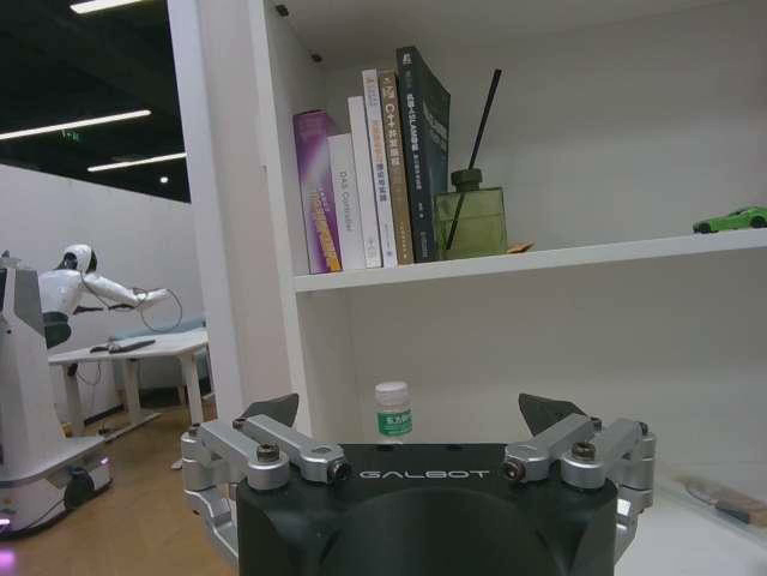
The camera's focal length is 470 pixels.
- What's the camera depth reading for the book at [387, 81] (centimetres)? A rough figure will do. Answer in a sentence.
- Measured from the camera, the book at [387, 81] is 56 centimetres away.
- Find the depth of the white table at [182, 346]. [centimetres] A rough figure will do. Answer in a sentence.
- Along the camera's viewing axis, the white table at [182, 346] is 309 centimetres out.
